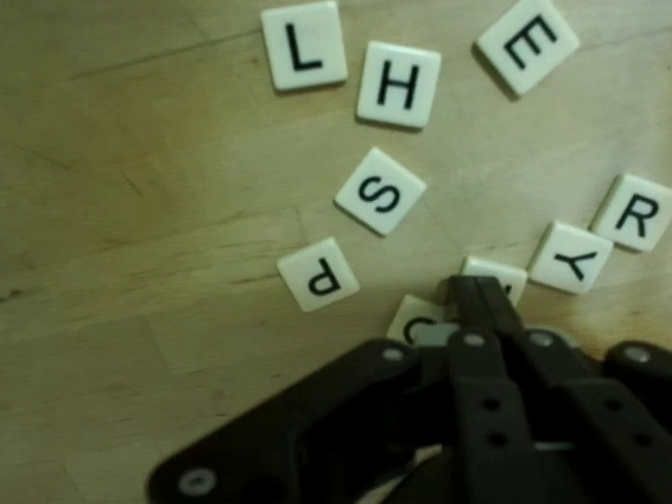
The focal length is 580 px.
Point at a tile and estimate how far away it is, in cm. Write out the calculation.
Position in the image: (528, 42)
Edges: (505, 13), (552, 70)
Size in the image = sqrt((552 - 505)^2 + (70 - 13)^2) = 74 px
Actual size: about 1.8 cm
Depth = focal length * actual size / size in the image = 580 * 1.8 / 74 = 14.1 cm
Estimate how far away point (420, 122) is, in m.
0.149
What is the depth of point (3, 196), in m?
0.163
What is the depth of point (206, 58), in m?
0.147
